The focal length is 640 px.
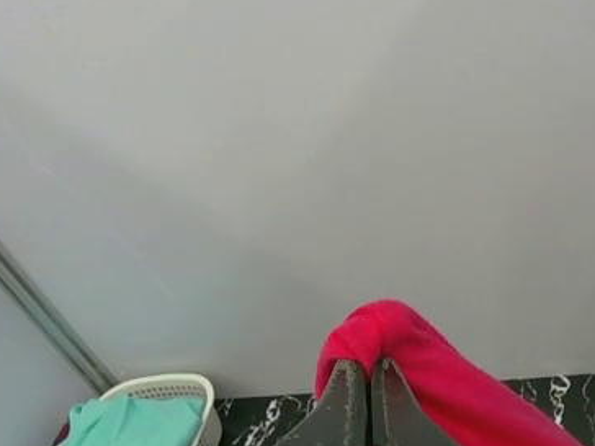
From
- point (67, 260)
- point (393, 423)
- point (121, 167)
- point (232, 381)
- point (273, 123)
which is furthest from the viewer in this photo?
point (232, 381)

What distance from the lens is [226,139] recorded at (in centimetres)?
76.1

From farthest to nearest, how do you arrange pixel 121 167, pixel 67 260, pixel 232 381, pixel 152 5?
1. pixel 232 381
2. pixel 67 260
3. pixel 121 167
4. pixel 152 5

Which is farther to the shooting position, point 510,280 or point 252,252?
point 252,252

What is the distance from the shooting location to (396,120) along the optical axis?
0.688 meters

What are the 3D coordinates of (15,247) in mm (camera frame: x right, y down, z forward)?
(-403, 38, 973)

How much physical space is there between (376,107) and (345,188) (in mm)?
114

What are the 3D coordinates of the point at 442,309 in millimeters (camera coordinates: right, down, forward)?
(194, 116, 839)

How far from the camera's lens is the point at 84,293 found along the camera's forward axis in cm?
100.2

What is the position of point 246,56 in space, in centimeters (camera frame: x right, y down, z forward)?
(-5.1, -17.0, 69.1)

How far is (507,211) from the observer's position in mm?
719

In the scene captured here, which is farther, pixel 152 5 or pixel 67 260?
pixel 67 260

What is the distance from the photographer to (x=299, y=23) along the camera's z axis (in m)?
0.654

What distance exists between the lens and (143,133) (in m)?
0.786

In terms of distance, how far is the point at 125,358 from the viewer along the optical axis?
3.572 ft

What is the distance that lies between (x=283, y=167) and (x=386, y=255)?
6.71 inches

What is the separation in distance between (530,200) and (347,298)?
0.287m

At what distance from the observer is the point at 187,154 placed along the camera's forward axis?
788 millimetres

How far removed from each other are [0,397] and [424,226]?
2.182 feet

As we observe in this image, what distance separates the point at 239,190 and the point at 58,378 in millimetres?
496

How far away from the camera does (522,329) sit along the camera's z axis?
823mm

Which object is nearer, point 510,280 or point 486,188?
point 486,188

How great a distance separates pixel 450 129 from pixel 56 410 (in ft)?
2.513
